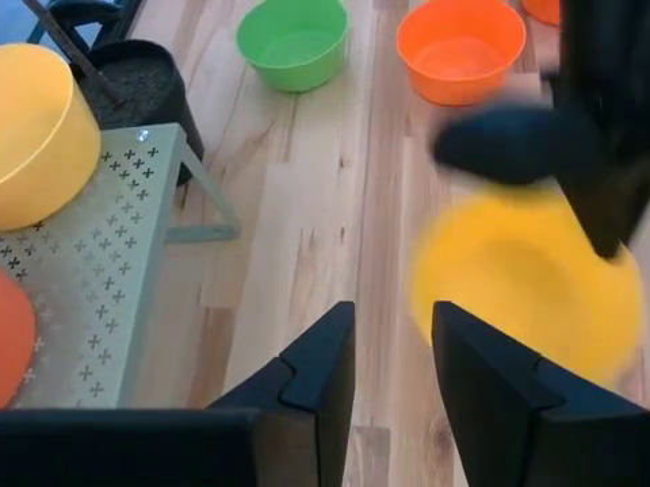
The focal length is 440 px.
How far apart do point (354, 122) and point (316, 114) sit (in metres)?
0.043

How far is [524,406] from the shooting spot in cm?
5.8

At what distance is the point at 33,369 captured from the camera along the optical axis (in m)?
0.231

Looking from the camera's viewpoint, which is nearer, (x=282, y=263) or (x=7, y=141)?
(x=7, y=141)

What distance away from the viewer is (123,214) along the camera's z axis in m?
0.266

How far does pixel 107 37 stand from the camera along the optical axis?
1.852ft

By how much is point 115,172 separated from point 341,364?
0.253 meters

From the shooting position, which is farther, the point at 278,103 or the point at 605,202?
the point at 278,103

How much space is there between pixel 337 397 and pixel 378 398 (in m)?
0.261

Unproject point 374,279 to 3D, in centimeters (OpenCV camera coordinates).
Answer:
(4.2, 3.0, 36.3)

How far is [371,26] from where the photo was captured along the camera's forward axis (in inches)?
19.91

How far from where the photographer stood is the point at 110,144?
0.966 ft

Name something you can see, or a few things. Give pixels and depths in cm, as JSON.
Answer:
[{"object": "little open", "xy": [392, 337], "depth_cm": 33.7}]

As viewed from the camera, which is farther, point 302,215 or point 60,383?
point 302,215

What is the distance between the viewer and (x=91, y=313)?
239 millimetres

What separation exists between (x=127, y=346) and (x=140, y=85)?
0.868 ft

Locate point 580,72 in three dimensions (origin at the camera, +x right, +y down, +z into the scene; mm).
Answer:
(108, -73, 178)

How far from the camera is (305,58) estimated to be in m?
0.496
